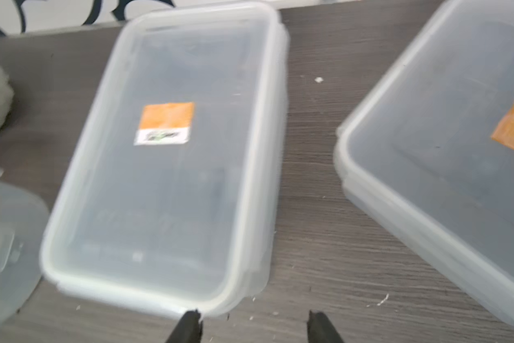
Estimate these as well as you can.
### For the quickest grab of the lid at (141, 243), should the gripper parked at the left or right edge of the picture be used?
Left.

### If this photo were printed and then turned round through a half circle, which side would the lid be on, right or left?
Right.

